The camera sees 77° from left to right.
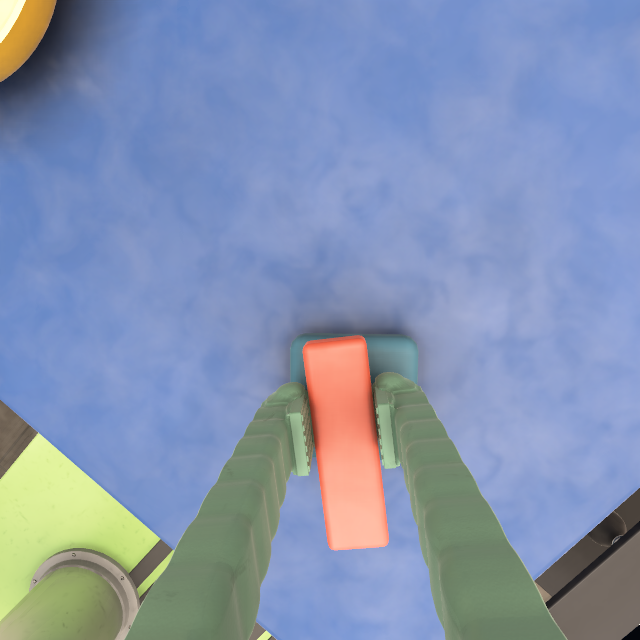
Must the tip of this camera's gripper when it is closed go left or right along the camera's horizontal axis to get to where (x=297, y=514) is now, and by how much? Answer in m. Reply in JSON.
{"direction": "left", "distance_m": 0.030}

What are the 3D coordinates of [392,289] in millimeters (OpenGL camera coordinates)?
(50, 21, -275)

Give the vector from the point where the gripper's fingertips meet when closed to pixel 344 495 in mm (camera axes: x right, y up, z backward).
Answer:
(0, -43, 4)

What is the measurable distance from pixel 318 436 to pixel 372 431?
0.030 m

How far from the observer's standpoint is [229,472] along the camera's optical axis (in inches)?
5.61

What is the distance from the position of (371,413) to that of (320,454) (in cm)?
3.6

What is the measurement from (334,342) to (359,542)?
0.114m

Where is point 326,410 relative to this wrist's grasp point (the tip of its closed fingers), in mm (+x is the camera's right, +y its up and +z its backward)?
(-10, 5, 9)

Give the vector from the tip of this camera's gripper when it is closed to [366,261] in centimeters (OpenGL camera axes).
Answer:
(1.9, 9.4, -4.7)

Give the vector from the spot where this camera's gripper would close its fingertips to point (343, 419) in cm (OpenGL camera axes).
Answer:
(0.0, 0.0, 0.9)

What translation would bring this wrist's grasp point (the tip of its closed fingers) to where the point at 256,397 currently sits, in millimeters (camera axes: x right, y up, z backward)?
(-59, -2, -64)

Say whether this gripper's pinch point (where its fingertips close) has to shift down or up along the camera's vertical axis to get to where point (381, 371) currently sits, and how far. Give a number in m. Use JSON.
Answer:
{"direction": "up", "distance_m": 0.021}

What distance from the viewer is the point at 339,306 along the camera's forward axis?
0.916ft

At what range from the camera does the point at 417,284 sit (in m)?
0.274

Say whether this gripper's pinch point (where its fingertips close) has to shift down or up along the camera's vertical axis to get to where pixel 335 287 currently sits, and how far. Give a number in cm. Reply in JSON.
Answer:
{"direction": "up", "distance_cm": 7.6}

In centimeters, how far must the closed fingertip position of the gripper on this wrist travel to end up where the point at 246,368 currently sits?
9.3

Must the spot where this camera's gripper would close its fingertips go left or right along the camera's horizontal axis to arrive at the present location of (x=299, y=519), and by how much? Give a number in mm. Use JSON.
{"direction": "left", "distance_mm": 28}

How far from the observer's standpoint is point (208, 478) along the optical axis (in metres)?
0.301

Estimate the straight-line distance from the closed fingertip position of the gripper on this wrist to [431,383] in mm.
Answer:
85

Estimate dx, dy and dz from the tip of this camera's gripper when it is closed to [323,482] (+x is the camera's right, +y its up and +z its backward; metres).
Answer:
(-0.011, -0.036, 0.004)
